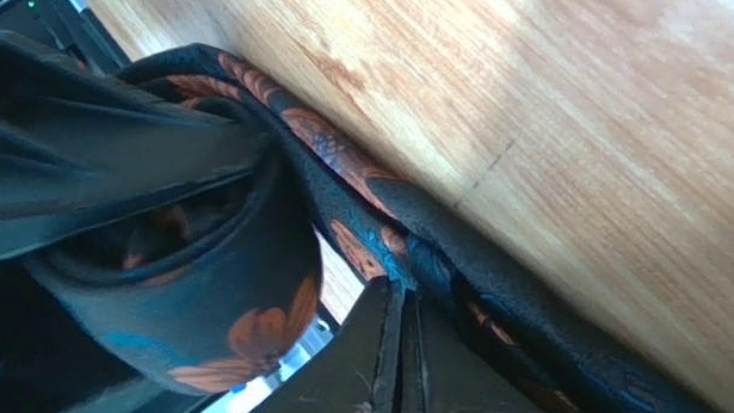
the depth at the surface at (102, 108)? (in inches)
7.4 inches, roughly.
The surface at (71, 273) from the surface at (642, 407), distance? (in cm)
Close to 12.0 centimeters.
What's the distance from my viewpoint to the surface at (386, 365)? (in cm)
Its depth is about 9.8 centimeters.
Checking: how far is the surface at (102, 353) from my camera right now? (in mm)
I'd say 210 millimeters.
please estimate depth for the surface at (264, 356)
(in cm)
It's roughly 18.6 centimeters from the lens.
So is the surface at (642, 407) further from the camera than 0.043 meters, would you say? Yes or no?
yes
